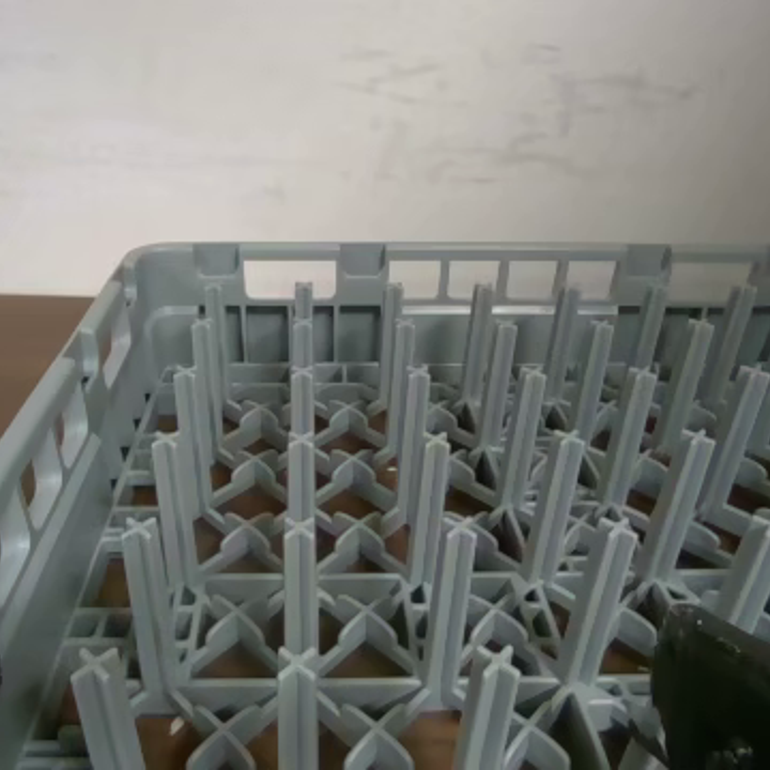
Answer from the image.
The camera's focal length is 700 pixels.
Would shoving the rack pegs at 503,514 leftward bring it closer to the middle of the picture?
Yes.
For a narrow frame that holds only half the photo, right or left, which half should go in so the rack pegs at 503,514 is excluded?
Left.
